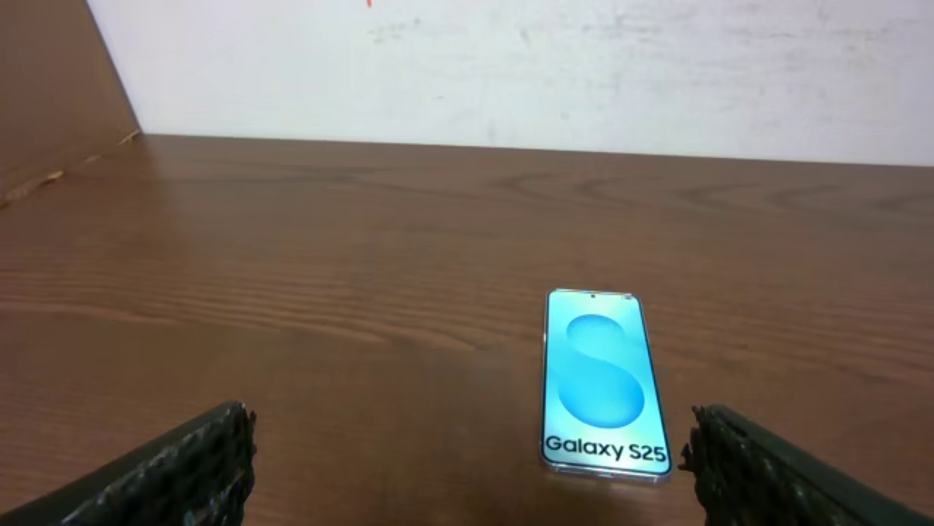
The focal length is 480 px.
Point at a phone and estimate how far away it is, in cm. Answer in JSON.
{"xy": [604, 439], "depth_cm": 26.1}
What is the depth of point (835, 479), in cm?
6.4
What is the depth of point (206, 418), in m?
0.087
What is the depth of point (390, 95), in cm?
58.2
